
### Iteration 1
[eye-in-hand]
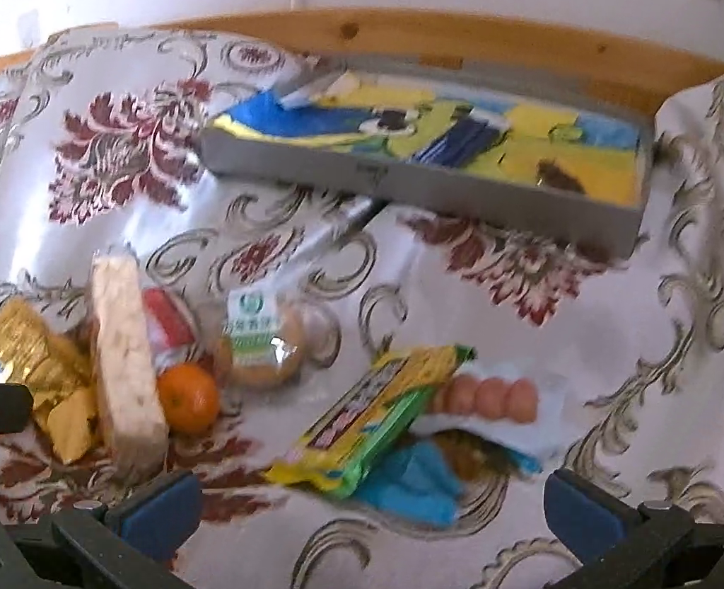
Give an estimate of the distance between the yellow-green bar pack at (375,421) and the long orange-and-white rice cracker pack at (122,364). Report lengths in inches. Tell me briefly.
Straight line: 5.0 inches.
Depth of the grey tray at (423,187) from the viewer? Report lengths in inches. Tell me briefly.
Estimated at 13.9 inches.
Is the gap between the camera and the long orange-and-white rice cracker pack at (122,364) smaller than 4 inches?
No

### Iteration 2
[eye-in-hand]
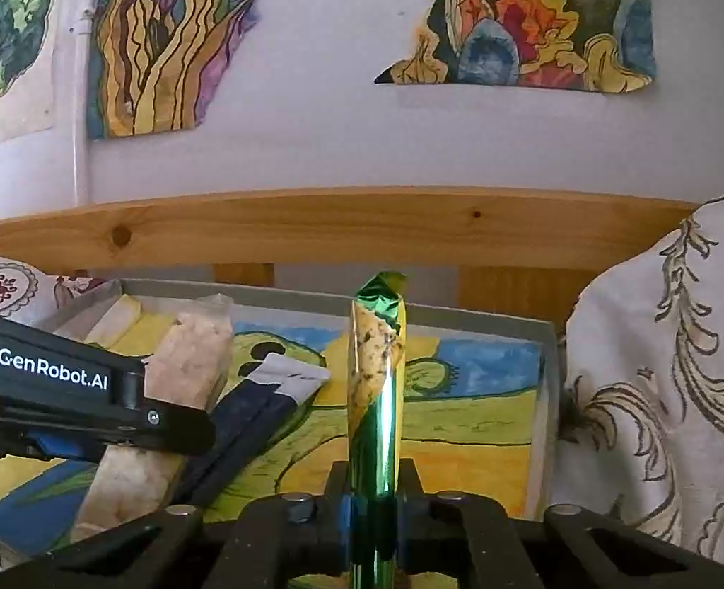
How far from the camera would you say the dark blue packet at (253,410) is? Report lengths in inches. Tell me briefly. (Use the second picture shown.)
I'd say 10.9 inches.
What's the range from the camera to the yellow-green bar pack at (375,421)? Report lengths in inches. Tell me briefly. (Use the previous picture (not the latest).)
About 9.0 inches.
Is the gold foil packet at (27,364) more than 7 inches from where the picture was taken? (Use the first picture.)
Yes
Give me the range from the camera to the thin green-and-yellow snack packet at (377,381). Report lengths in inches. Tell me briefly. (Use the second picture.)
Around 4.6 inches.
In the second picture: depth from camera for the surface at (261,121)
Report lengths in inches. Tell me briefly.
That's 17.5 inches.
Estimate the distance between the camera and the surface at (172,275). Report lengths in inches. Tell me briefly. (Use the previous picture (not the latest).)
I'd estimate 14.1 inches.
